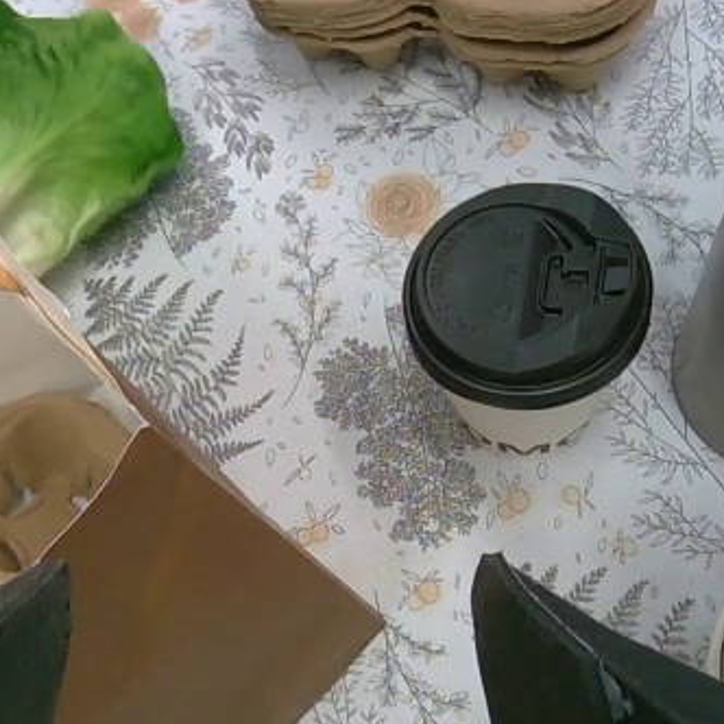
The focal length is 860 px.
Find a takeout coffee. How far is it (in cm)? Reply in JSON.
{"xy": [526, 299], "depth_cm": 30.6}
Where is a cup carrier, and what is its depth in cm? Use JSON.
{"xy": [7, 496], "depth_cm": 45.0}
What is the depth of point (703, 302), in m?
0.34
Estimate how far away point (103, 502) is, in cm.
16.8
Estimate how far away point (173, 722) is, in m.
0.27
